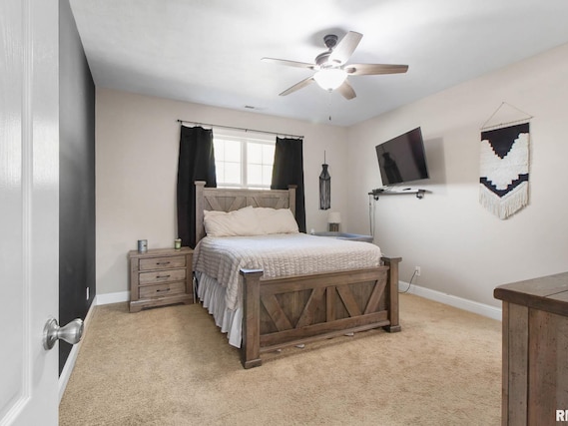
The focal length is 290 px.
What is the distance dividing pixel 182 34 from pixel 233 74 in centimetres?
80

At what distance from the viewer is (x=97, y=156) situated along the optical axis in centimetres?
358

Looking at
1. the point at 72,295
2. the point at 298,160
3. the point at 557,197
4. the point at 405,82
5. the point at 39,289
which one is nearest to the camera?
the point at 39,289

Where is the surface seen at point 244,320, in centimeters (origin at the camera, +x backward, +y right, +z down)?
(-222, -31, 83)

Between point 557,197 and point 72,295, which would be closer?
point 72,295

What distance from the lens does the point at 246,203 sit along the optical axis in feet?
14.5

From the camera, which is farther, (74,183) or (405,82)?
(405,82)

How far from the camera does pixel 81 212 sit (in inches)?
102

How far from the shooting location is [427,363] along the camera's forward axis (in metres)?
2.23

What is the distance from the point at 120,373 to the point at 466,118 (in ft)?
14.0

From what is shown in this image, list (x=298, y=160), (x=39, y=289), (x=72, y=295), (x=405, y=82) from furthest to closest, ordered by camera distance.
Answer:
(x=298, y=160), (x=405, y=82), (x=72, y=295), (x=39, y=289)

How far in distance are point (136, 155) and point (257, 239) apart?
197 centimetres

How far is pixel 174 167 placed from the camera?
402cm

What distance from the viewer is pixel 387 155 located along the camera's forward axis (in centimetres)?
413

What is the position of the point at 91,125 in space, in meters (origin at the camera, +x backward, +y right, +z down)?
(-3.26, -2.18, -1.00)

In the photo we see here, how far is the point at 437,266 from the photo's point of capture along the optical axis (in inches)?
147

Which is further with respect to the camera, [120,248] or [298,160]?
[298,160]

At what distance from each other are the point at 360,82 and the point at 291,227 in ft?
7.04

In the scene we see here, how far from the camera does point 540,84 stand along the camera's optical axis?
2.77m

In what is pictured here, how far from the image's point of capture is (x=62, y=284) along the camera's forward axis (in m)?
1.87

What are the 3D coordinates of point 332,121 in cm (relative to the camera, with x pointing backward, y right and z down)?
(-499, 85, -159)

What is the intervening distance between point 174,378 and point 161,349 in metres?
0.50

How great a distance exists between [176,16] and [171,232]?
262 centimetres
